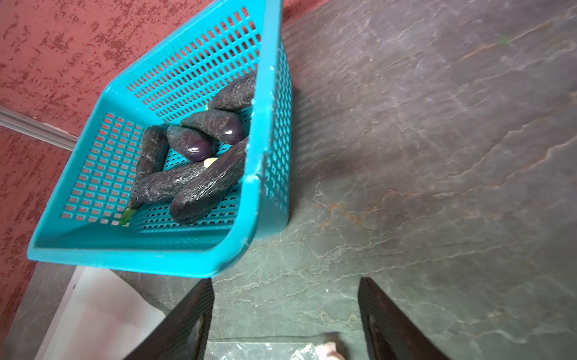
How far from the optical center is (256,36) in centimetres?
24.6

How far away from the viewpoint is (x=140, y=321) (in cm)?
26.3

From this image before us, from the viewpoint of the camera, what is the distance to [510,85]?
15.7cm

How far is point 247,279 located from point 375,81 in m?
0.24

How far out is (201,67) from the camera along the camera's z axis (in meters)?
0.29

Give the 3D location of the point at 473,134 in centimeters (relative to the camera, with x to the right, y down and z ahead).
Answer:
(14.8, -3.0, 15.8)

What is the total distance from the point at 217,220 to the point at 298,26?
0.30 m

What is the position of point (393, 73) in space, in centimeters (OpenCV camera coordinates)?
(11.3, -9.9, 20.9)

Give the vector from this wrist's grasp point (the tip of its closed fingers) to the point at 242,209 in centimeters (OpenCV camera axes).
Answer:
(-2.3, -3.4, 1.3)

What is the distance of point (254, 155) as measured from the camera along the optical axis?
118mm

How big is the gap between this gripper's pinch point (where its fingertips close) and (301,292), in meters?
0.10

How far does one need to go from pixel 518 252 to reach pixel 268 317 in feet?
0.62

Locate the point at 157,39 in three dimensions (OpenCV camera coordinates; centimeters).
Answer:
(-23.7, -23.8, 37.6)

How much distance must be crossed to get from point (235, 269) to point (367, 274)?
0.444 ft

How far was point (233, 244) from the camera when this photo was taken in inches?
4.05

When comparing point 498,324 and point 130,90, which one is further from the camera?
point 130,90

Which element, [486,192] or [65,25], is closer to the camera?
[486,192]

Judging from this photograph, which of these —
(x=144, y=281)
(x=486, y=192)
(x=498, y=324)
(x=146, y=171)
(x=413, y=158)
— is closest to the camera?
(x=498, y=324)

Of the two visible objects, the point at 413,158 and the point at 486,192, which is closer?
the point at 486,192

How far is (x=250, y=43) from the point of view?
0.25m

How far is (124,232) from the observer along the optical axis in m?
0.32

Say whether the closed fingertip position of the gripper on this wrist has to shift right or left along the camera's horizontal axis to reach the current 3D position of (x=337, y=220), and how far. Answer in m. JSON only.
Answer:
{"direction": "right", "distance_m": 0.048}

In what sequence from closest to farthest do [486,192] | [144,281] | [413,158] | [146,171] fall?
[486,192] < [413,158] < [144,281] < [146,171]

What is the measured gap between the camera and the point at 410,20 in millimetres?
221

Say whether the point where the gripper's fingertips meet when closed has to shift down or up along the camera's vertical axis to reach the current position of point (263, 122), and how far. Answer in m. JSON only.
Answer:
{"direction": "up", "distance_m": 0.082}

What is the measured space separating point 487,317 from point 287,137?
0.20m

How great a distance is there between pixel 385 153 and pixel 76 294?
54.4 cm
